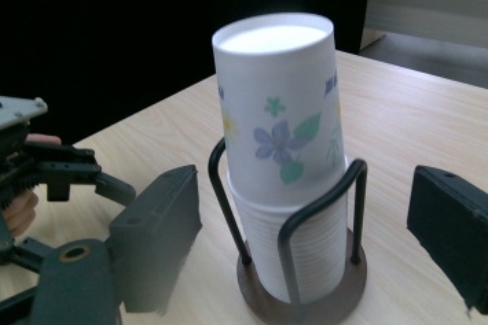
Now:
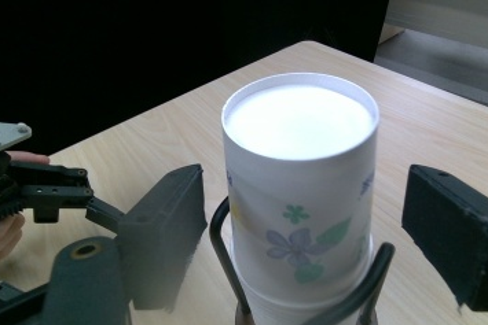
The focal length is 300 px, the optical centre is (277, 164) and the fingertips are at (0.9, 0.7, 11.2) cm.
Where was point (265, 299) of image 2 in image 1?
[259, 208]
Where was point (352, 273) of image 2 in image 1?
[329, 178]
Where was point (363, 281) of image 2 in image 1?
[338, 183]
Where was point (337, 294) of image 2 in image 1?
[316, 194]
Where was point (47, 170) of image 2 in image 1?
[58, 150]
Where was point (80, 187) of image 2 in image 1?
[89, 164]
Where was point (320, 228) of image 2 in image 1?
[296, 120]
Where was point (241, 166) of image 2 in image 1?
[229, 72]
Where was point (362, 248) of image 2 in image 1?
[335, 154]
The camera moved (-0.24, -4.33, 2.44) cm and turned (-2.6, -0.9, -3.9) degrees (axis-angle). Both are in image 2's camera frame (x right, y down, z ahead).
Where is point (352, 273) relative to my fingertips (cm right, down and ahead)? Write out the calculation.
In image 1: (329, 178)
Lens distortion: small
Corrected for the turn = (329, 178) rotated by (2.6, 0.9, 3.9) degrees = (333, 168)
Shift in y = 168 - 273 = -105 px
Pixels from centre = 168 - 164 = 4 px
Depth = (focal length * move down - pixels from centre * move ahead) / shift = (300 * (-4.33) - 4 * 2.44) / (-105) = (-1299 - 9.76) / (-105) = -1308.76 / (-105) = 12.5 cm
Right of the camera = (x - centre x) * depth / focal length = (352 - 277) * 12.5 / 300 = 3.1 cm
Down from the camera = (y - centre y) * depth / focal length = (273 - 164) * 12.5 / 300 = 4.5 cm
From the fingertips = (right, down, depth) - fingertips = (3.1, 4.5, 12.5) - (0.9, 0.7, 11.2) = (2.2, 3.8, 1.3) cm
Between the fingers? no
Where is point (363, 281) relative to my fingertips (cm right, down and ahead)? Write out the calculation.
In image 1: (338, 183)
Lens distortion: small
Corrected for the turn = (338, 183) rotated by (2.6, 0.9, 3.9) degrees = (342, 174)
Shift in y = 174 - 281 = -107 px
Pixels from centre = 174 - 164 = 10 px
Depth = (focal length * move down - pixels from centre * move ahead) / shift = (300 * (-4.33) - 10 * 2.44) / (-107) = (-1299 - 24.4) / (-107) = -1323.4 / (-107) = 12.4 cm
Right of the camera = (x - centre x) * depth / focal length = (363 - 277) * 12.4 / 300 = 3.6 cm
Down from the camera = (y - centre y) * depth / focal length = (281 - 164) * 12.4 / 300 = 4.8 cm
From the fingertips = (right, down, depth) - fingertips = (3.6, 4.8, 12.4) - (0.9, 0.7, 11.2) = (2.7, 4.1, 1.2) cm
Between the fingers? no
